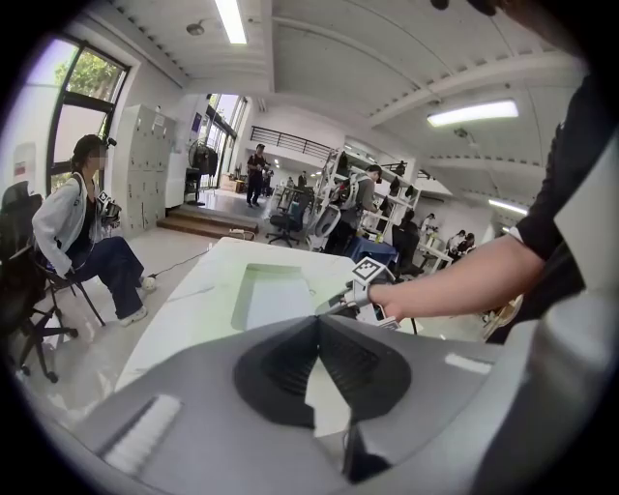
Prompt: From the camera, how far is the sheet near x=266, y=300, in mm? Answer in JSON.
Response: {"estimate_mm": 369}

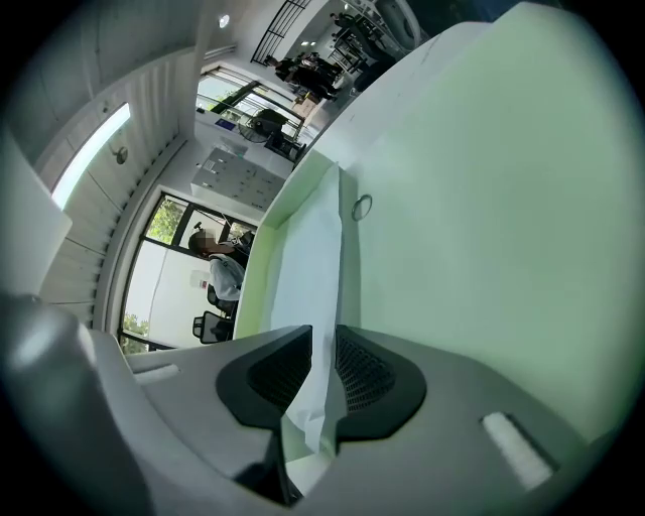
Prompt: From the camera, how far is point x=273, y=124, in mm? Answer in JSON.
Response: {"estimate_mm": 3028}

